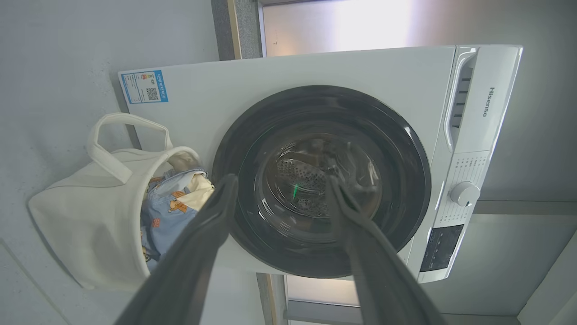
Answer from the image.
The z-distance from the camera to the machine at (315, 67) is 44 cm.
The picture puts the surface at (461, 308) at a depth of 157 cm.
The real-world distance between the machine at (315, 67) and the surface at (102, 184) is approximately 44 cm.
